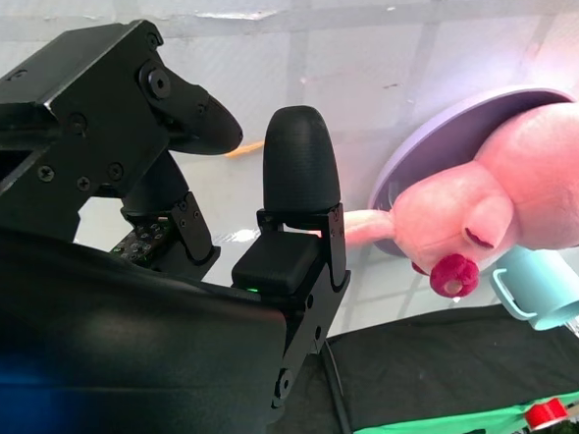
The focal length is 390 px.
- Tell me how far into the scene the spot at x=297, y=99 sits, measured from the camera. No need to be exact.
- 26 cm.
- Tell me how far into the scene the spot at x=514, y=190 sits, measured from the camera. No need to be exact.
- 26 cm.
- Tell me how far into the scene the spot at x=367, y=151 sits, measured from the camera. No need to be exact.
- 31 cm.
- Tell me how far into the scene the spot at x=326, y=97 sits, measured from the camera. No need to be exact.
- 26 cm.
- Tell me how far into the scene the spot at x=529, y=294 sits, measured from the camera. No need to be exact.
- 46 cm.
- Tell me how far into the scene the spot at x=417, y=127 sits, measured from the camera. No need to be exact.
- 30 cm.
